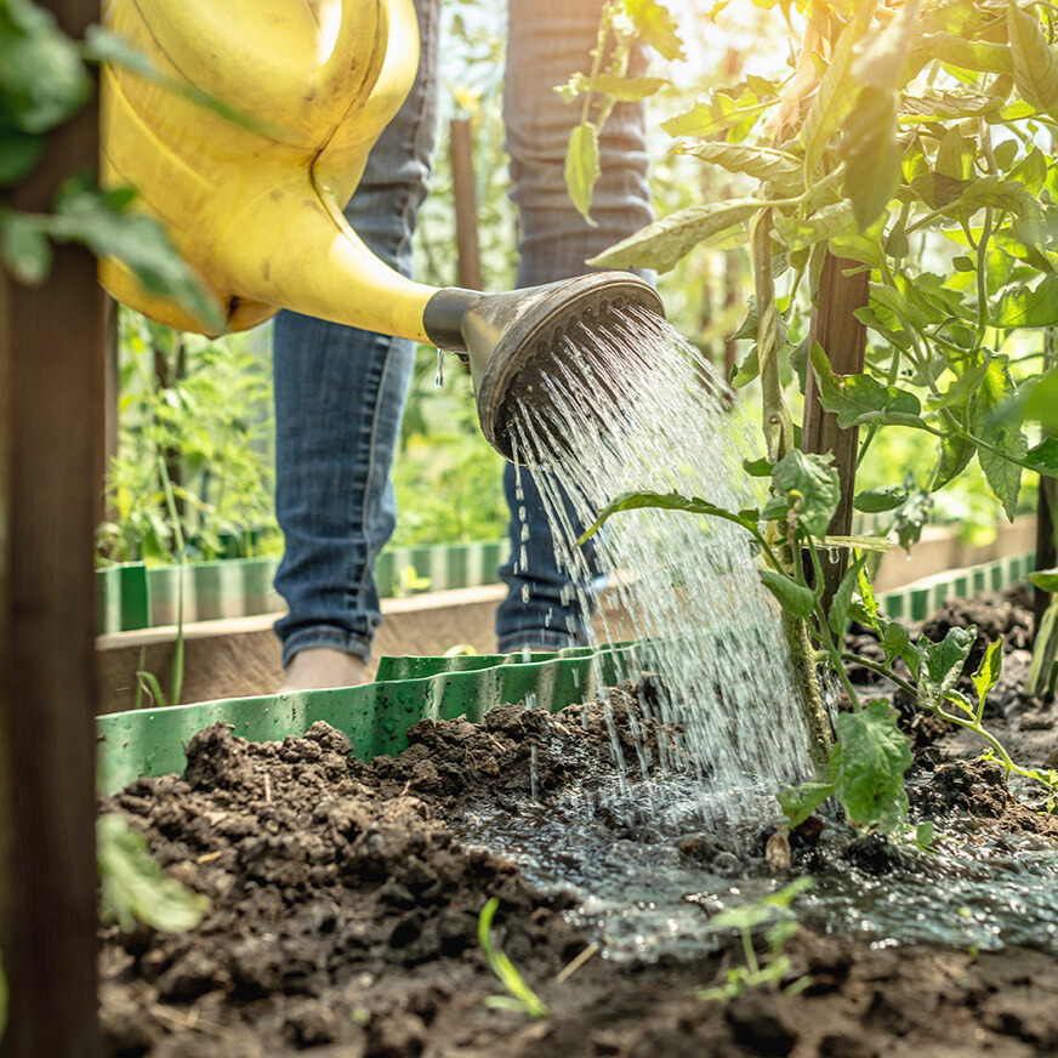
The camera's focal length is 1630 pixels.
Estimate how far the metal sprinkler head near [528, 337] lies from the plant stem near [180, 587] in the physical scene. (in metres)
0.535 m.
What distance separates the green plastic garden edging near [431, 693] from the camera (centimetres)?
112.4 cm.
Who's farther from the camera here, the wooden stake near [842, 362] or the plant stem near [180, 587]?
The plant stem.
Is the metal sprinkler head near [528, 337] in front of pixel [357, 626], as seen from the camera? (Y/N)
Y.
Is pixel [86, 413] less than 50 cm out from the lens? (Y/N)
N.
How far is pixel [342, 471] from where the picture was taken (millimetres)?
1390 mm.
